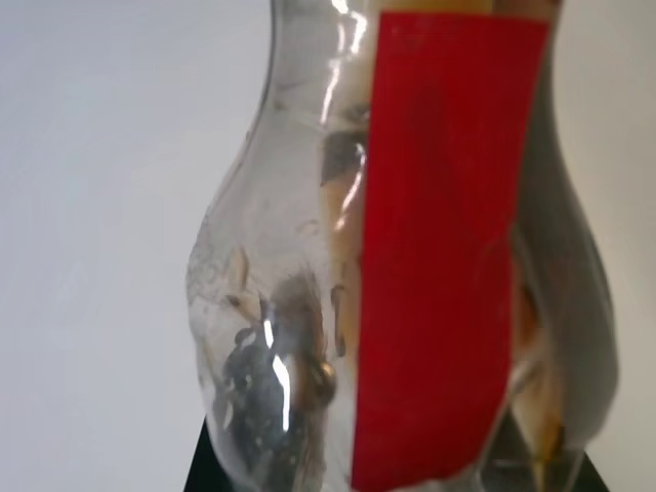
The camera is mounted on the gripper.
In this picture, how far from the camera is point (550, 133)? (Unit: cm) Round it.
Point (550, 133) sits about 21 centimetres away.
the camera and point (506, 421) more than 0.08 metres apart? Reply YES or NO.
NO
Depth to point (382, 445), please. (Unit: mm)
Roughly 61 millimetres.
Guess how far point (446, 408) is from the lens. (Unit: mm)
Around 69 millimetres.
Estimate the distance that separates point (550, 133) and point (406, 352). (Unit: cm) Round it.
Around 15 centimetres, point to point.
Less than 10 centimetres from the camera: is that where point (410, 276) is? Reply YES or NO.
NO
